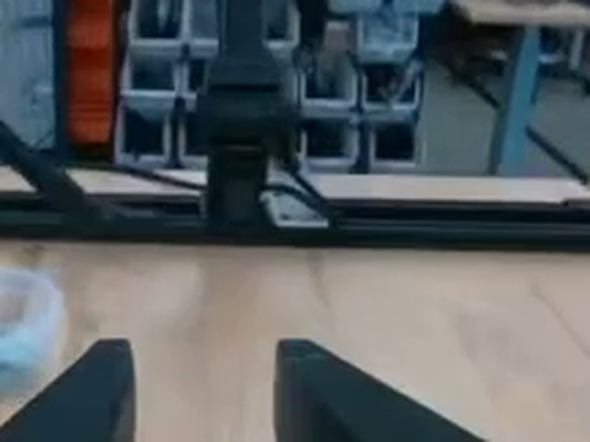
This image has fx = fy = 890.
What depth would a depth sensor at the camera report for the spot at pixel [31, 113] (centimetres)?
Answer: 256.5 cm
I'm checking: the spot at pixel [525, 238] further than 160 cm from the camera?
Answer: no
Tell me how far into the scene the spot at pixel [512, 336] sits, measured from the camera. Measure in centimetres.
Answer: 70.9 cm
I need the actual distance from the spot at pixel [53, 17] to the spot at pixel [512, 336], not the on-screen one. Measure in centimetres.
Answer: 201.9 cm
distance from camera to the spot at pixel [28, 331] (centimetres)?
Answer: 55.6 cm
Calculate the distance from the spot at pixel [525, 238] to the spot at pixel [72, 96]. Measure in centimetres.
Answer: 195.0 cm
How far into the scene is the spot at pixel [53, 17], counting from the camera (centimetres)?
Answer: 242.1 cm
